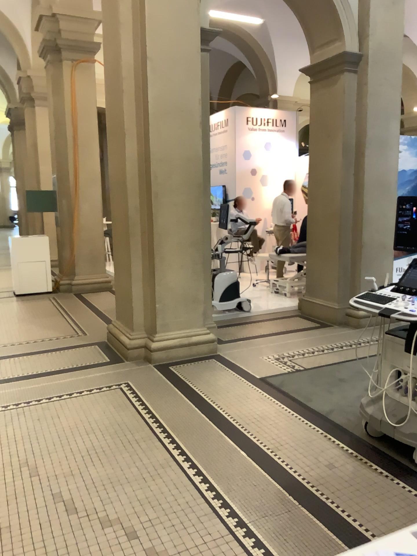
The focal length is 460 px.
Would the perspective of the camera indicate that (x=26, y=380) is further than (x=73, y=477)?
Yes

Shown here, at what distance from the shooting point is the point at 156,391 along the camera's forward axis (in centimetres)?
382

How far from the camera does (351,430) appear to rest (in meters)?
3.13

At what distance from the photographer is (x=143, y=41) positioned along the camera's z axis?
4164mm

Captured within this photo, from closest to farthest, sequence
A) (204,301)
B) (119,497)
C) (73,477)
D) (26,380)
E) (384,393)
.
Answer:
(119,497)
(73,477)
(384,393)
(26,380)
(204,301)

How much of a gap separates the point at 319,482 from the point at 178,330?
2.42 m

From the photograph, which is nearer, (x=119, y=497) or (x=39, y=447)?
(x=119, y=497)

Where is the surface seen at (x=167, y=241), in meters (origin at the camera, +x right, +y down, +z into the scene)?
(-0.41, -0.34, 4.50)

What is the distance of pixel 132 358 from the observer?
4.58 m

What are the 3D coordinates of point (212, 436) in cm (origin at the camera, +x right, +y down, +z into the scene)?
(2, 106, 307)

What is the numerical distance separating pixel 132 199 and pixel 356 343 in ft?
9.05

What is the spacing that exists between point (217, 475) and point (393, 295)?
4.81 feet

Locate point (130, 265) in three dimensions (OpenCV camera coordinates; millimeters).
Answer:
(-806, -116, 4738)

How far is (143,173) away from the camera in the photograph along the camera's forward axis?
4328mm

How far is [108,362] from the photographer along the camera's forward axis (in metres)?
4.49

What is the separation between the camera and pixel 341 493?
245 centimetres

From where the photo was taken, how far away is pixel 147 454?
2873 millimetres

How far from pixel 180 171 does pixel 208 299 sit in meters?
1.33

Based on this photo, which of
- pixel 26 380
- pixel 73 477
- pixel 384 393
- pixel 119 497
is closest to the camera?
pixel 119 497

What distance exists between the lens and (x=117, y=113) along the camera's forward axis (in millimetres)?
4555

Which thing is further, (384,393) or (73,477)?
(384,393)

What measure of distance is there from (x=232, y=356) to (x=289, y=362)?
1.85 feet

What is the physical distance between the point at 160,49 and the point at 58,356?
308 centimetres
